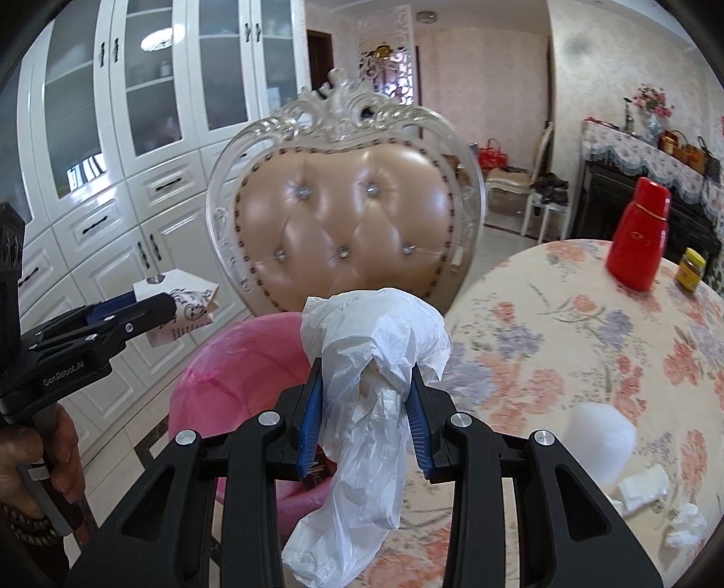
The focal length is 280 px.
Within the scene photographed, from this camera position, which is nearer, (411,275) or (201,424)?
(201,424)

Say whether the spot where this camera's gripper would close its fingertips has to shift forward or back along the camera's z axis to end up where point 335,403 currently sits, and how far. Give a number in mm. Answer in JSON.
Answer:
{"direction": "back", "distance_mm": 30}

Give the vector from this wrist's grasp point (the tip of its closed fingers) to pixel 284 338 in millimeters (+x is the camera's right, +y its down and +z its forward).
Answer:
(-106, 15, 226)

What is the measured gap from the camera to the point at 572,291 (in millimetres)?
399

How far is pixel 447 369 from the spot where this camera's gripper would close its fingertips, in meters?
0.208

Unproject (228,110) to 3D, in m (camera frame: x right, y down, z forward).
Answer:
(-0.656, -0.915, 1.009)

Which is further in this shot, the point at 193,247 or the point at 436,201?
the point at 193,247

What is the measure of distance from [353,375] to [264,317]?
26.9 centimetres

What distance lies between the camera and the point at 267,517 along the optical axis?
0.134ft

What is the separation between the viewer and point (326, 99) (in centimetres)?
42.7

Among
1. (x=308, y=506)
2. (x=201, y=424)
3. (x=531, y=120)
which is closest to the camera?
(x=308, y=506)

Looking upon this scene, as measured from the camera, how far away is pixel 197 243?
1.146 m

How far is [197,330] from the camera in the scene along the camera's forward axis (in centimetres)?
127.9

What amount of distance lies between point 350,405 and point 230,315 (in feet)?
5.089

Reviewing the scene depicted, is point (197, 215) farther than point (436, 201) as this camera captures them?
Yes

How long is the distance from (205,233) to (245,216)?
0.882m

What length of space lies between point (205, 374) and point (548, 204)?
2420 millimetres

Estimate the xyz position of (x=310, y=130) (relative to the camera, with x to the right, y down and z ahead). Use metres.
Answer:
(-0.102, -0.319, 0.453)

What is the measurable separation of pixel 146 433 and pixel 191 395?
4.000ft

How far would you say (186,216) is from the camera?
105.0 cm

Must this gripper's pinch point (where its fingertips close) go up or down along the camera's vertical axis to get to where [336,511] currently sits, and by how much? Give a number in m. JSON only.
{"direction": "down", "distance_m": 0.047}

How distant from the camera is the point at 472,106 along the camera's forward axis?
2.925m

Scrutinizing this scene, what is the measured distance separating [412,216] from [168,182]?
108.6 cm

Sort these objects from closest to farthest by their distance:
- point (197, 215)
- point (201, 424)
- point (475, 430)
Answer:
point (475, 430), point (201, 424), point (197, 215)

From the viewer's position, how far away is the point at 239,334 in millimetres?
327

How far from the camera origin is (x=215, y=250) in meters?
0.496

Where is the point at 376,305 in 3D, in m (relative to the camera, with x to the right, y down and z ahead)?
(0.005, 0.003, 0.112)
